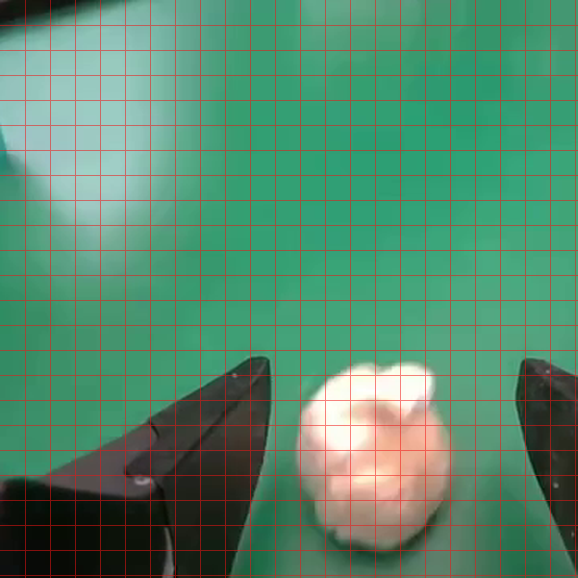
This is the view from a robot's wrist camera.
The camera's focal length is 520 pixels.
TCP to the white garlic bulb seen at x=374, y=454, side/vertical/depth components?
2mm to the left, 9mm down, 11mm back

